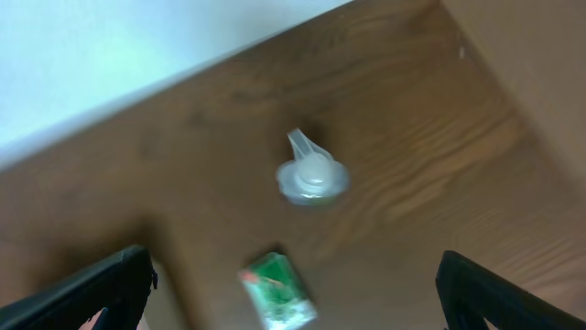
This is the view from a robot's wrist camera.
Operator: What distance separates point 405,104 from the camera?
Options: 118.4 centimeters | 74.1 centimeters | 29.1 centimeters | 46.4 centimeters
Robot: 46.4 centimeters
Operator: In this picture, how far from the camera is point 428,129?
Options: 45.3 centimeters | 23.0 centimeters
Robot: 45.3 centimeters
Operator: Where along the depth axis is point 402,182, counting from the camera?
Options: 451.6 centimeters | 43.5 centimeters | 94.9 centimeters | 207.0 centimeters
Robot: 43.5 centimeters
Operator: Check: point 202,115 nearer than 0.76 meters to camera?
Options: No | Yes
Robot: Yes
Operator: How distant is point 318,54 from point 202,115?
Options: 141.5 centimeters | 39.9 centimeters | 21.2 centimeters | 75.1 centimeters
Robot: 21.2 centimeters
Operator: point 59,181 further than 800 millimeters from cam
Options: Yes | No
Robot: No
